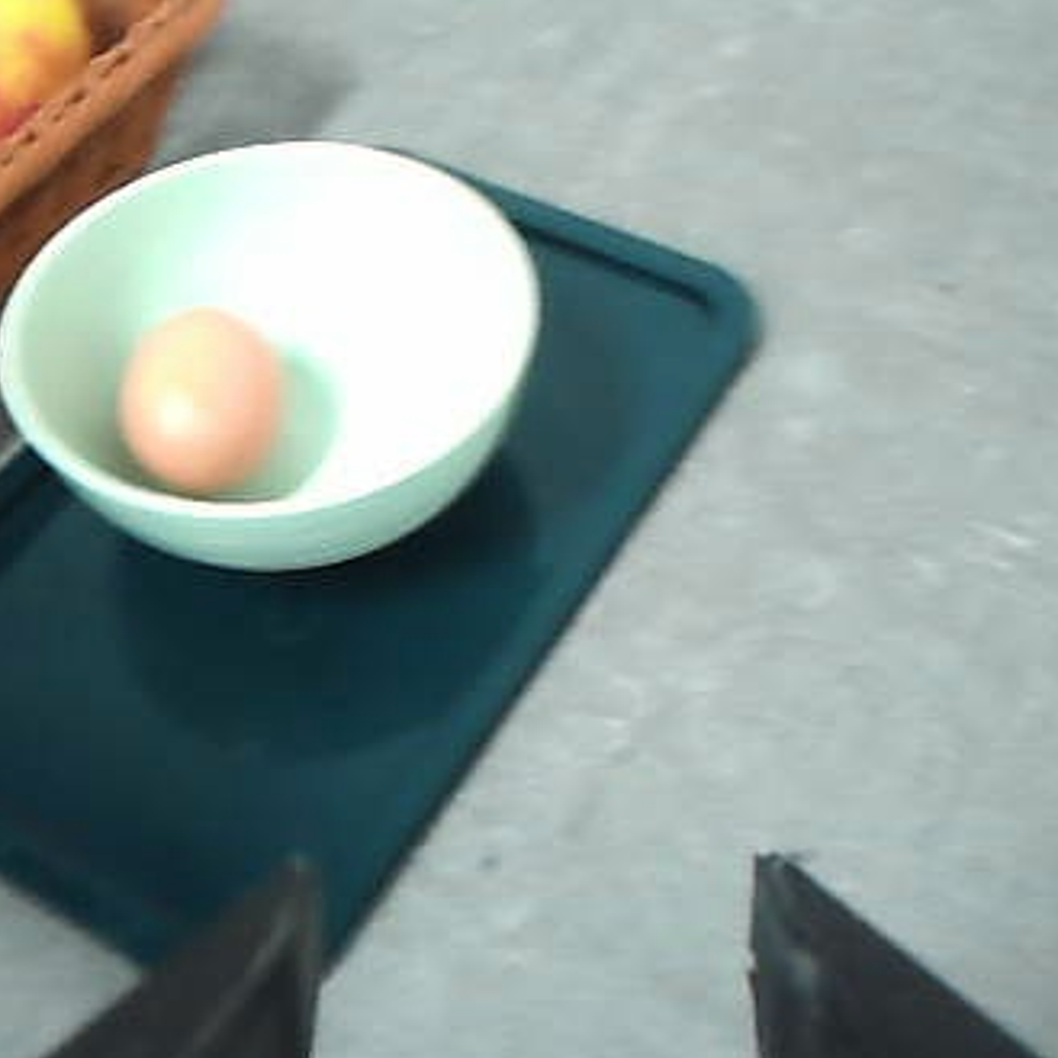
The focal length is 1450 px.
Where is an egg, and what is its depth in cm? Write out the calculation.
Pixel: (197, 403)
Edges: (126, 365), (276, 440)
Span in the image = √((276 - 126)² + (440 - 365)²) = 168 px
True span ≈ 4.5 cm
Depth = focal length · true span / span in the image = 1450 · 4.5 / 168 = 38.8 cm
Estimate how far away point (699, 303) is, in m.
0.45
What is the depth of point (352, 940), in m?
0.33
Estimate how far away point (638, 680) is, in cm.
37.4
